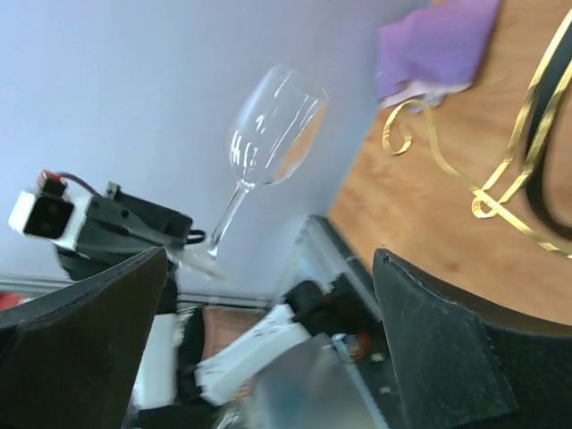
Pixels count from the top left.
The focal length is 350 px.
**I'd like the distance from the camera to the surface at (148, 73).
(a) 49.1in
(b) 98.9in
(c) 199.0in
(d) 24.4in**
d

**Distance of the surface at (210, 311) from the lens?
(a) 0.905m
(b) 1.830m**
a

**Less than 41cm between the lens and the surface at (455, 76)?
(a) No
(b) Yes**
a

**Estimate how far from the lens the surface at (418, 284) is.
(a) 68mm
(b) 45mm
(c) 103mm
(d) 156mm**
c

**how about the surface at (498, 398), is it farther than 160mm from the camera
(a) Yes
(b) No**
b

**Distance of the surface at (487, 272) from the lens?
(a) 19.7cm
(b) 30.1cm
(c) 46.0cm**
c

